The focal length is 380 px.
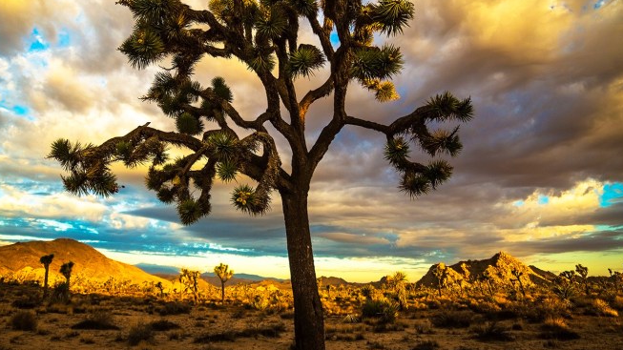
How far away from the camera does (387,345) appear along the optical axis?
13598mm

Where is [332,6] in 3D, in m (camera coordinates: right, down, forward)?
(0.40, -3.45, 7.44)

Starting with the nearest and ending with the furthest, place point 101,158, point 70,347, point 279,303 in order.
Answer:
point 101,158 → point 70,347 → point 279,303

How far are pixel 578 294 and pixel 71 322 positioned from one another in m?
33.4

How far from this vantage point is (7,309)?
18.5m

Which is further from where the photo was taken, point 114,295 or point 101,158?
point 114,295

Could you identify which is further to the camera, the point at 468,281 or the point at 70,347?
the point at 468,281

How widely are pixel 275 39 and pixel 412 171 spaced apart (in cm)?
444

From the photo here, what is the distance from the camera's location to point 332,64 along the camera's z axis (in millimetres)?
7536

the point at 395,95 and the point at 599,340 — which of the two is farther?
the point at 599,340

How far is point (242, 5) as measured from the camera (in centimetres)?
767

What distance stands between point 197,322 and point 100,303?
11621mm

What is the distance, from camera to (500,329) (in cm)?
1470

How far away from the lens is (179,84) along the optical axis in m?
8.63

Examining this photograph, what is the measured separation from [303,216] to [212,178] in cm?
254

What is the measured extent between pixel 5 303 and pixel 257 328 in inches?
635

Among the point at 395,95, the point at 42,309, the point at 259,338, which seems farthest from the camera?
the point at 42,309

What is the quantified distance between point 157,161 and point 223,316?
1643 cm

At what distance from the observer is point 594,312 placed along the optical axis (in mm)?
18909

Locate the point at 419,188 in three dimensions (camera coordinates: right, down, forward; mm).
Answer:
(2427, 253, 8982)

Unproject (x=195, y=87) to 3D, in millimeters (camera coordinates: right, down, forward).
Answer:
(-2910, -2206, 8948)

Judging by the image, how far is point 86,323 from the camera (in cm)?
1579

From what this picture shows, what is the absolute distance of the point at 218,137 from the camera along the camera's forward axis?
269 inches
